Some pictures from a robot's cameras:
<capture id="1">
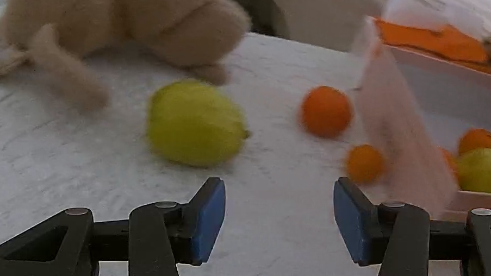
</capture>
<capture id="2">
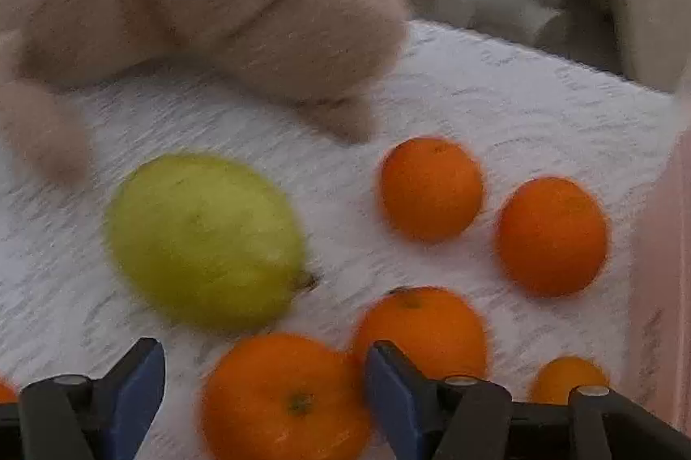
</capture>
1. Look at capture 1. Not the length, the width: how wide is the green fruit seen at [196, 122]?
0.067 m, roughly.
